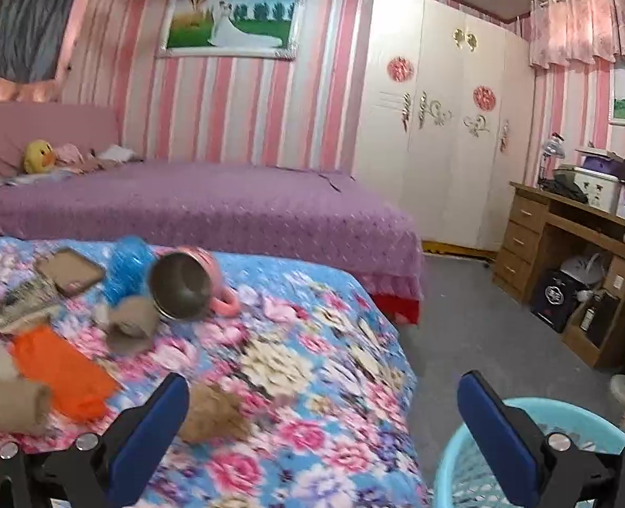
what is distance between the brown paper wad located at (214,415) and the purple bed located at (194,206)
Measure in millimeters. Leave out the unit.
922

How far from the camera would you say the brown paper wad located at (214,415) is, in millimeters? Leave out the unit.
180

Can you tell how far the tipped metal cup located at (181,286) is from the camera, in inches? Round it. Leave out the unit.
14

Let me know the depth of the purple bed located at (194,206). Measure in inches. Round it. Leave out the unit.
40

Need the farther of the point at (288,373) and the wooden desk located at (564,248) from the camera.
wooden desk located at (564,248)

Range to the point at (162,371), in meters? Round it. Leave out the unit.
0.25

